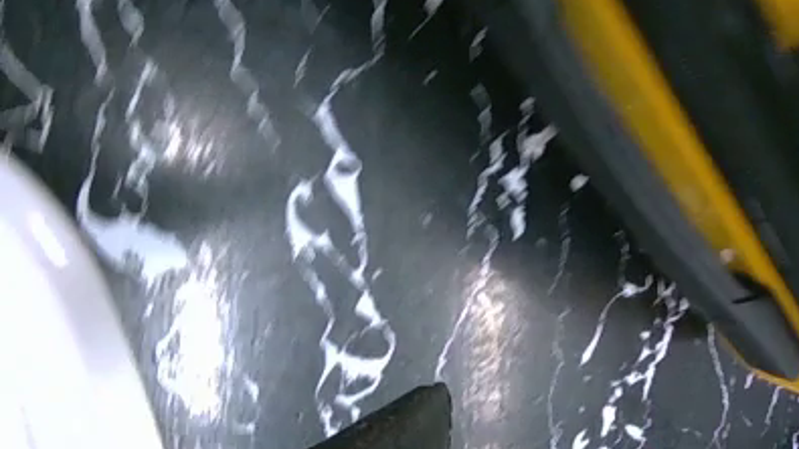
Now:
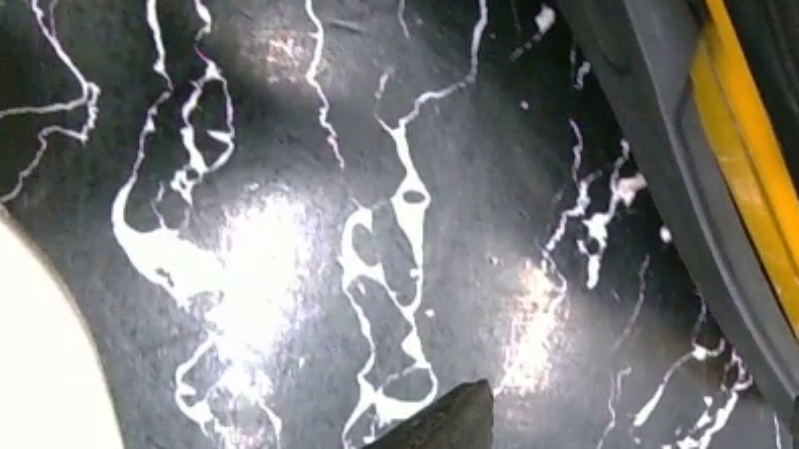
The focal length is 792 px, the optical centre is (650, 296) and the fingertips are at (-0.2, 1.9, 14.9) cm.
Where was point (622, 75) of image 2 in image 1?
[501, 6]
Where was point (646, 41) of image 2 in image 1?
out of view
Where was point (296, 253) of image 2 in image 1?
[247, 231]
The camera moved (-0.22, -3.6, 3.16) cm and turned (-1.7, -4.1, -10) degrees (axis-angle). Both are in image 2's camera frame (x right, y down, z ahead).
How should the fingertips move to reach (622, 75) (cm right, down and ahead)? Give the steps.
In image 1: (501, 6)
Lens distortion: small
With the camera's turn undone = (501, 6) rotated by (1.7, 4.1, 10) degrees = (612, -35)
Shift in y = -35 - 75 = -110 px
Pixels from centre = -35 - 296 = -331 px
Depth = (focal length × move down - pixels from centre × move ahead) / shift = (792 × (-3.6) - (-331) × 3.16) / (-110) = (-2851.2 - (-1045.96)) / (-110) = -1805.24 / (-110) = 16.4 cm
Right of the camera = (x - centre x) × depth / focal length = (622 - 650) × 16.4 / 792 = -0.6 cm
Down from the camera = (y - centre y) × depth / focal length = (75 - 296) × 16.4 / 792 = -4.6 cm
Offset = (right, down, depth) - fingertips = (-0.6, -4.6, 16.4) - (-0.2, 1.9, 14.9) = (-0.4, -6.5, 1.5) cm
Would the fingertips close on that exact spot? no
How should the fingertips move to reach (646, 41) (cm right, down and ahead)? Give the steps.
In image 1: out of view, so can't triangulate
Depth ≈ 14.9 cm
Right of the camera = (x - centre x) × depth / focal length = (646 - 650) × 14.9 / 792 = -0.1 cm
Down from the camera = (y - centre y) × depth / focal length = (41 - 296) × 14.9 / 792 = -4.8 cm
Offset = (right, down, depth) - fingertips = (-0.1, -4.8, 14.9) - (-0.2, 1.9, 14.9) = (0.1, -6.7, 0.0) cm
Would the fingertips close on that exact spot? no
